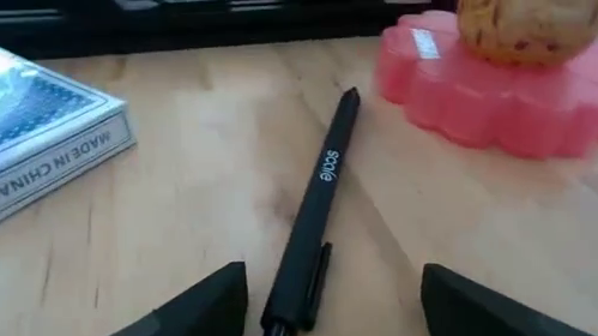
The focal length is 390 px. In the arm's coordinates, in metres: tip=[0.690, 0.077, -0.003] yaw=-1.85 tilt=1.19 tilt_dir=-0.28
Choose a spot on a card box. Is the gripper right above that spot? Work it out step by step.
Card box: pixel (10, 151)
Going straight down, the gripper lands at: (337, 280)
Offset right in the image ≈ -0.103 m
Offset up in the image ≈ 0.035 m
Image right, in the arm's axes = (cos(yaw), sin(yaw)) = (cos(-1.85), sin(-1.85)) = (-0.276, -0.961)
Image up, in the arm's axes = (-sin(yaw), cos(yaw)) = (0.961, -0.276)
Move = offset right × image right + offset up × image up = -0.103 × (-0.276, -0.961) + 0.035 × (0.961, -0.276) = (0.062, 0.089) m
Target = tip + move = (0.690, 0.077) + (0.062, 0.089) = (0.752, 0.166) m
Distance to move = √(0.062² + 0.089²) = 0.108 m
Lined up (within 0.02 m)? 0.108 ≥ 0.02, so no
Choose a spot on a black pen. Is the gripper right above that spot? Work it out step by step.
Black pen: pixel (320, 197)
Going straight down, the gripper lands at: (337, 280)
Offset right in the image ≈ -0.004 m
Offset up in the image ≈ 0.029 m
Image right, in the arm's axes = (cos(yaw), sin(yaw)) = (cos(-1.85), sin(-1.85)) = (-0.276, -0.961)
Image up, in the arm's axes = (-sin(yaw), cos(yaw)) = (0.961, -0.276)
Move = offset right × image right + offset up × image up = -0.004 × (-0.276, -0.961) + 0.029 × (0.961, -0.276) = (0.029, -0.004) m
Target = tip + move = (0.690, 0.077) + (0.029, -0.004) = (0.719, 0.073) m
Distance to move = √(0.029² + (-0.004)²) = 0.029 m
Lined up (within 0.02 m)? 0.029 ≥ 0.02, so no
